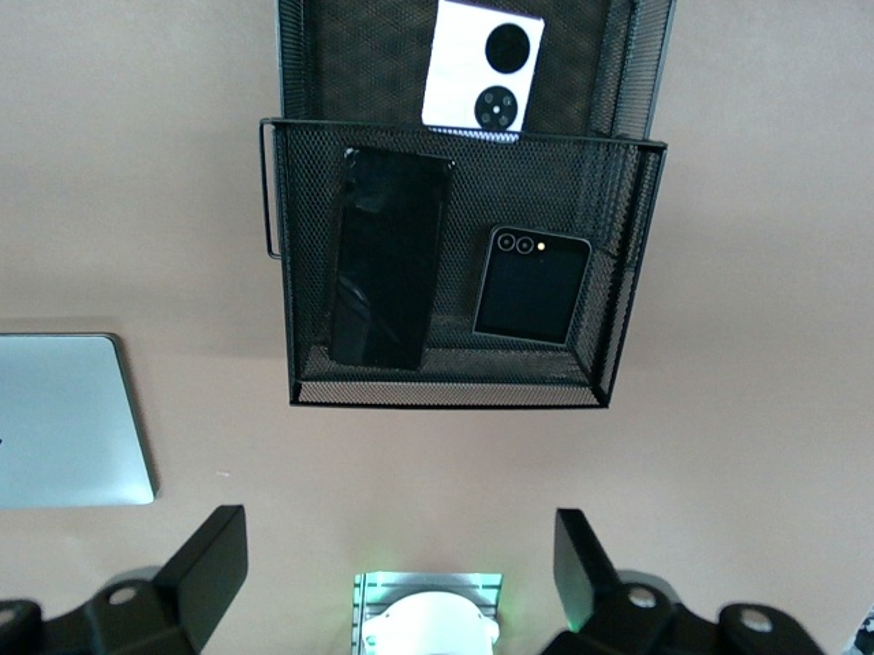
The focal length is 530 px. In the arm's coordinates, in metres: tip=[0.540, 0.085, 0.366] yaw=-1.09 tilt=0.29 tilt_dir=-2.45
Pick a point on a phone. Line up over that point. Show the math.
Phone: at (396, 191)
Going straight down, the gripper lands at: (400, 291)
Error right in the image ≈ 0.000 m
Error up in the image ≈ 0.069 m
Image right, in the arm's axes = (cos(yaw), sin(yaw)) = (cos(-1.09), sin(-1.09)) = (0.462, -0.887)
Image up, in the arm's axes = (-sin(yaw), cos(yaw)) = (0.887, 0.462)
Move = error right * image right + error up * image up = 0.000 * (0.462, -0.887) + 0.069 * (0.887, 0.462) = (0.061, 0.032) m
Goal = tip + move = (0.540, 0.085) + (0.061, 0.032) = (0.601, 0.117) m
Length of the move = sqrt(0.061^2 + 0.032^2) = 0.069 m
Lined up to begin with (within 0.02 m)? 0.069 >= 0.02, so no
